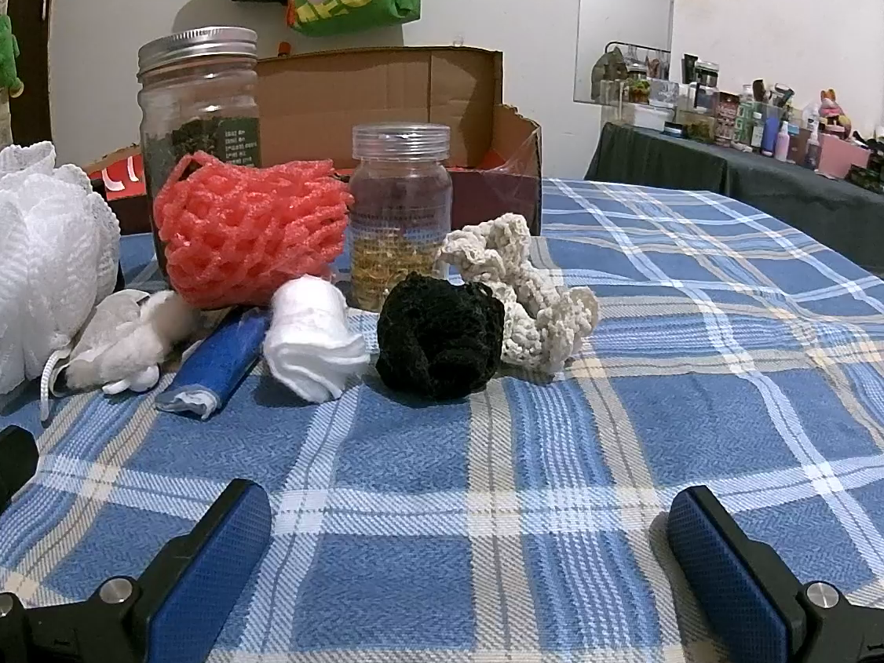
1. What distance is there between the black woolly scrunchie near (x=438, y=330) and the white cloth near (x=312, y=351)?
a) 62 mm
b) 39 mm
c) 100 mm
b) 39 mm
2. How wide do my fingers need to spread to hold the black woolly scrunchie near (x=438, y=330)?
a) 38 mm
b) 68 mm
a) 38 mm
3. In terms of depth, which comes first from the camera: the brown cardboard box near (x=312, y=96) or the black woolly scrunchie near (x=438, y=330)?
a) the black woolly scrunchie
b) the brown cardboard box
a) the black woolly scrunchie
